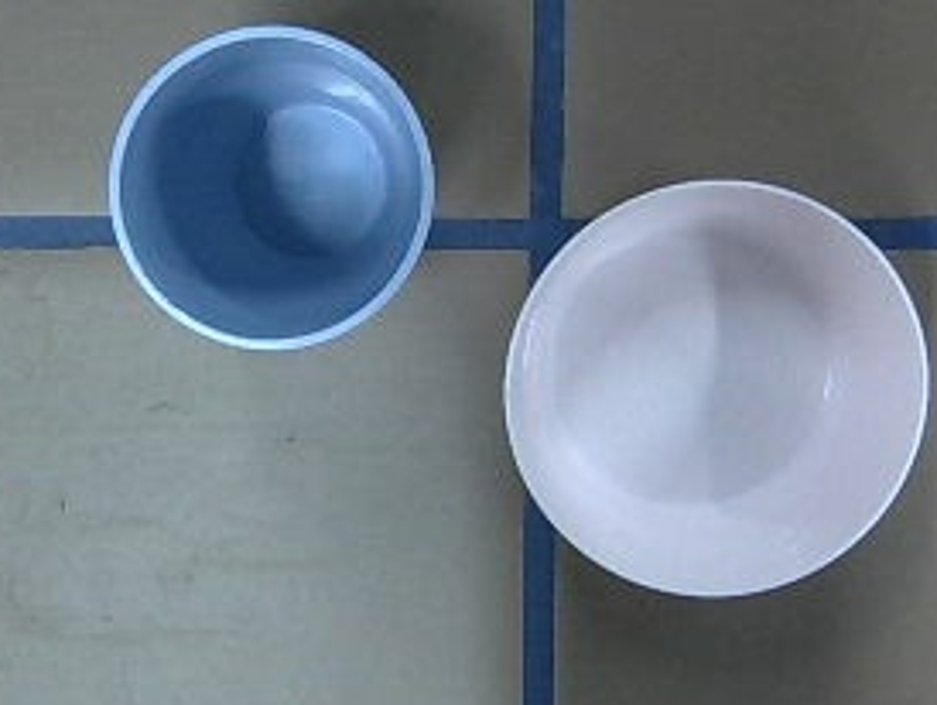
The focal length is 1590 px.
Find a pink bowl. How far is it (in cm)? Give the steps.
Pixel: (719, 388)
Opposite edges: (504, 390), (928, 390)
Size in the image = 928 − 504 = 424 px
Actual size ≈ 11.9 cm
Distance from the camera = focal length × actual size ÷ size in the image = 1590 × 11.9 ÷ 424 = 44.6 cm
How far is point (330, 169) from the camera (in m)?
0.481
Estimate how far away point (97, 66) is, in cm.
48.3
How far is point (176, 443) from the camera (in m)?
0.497
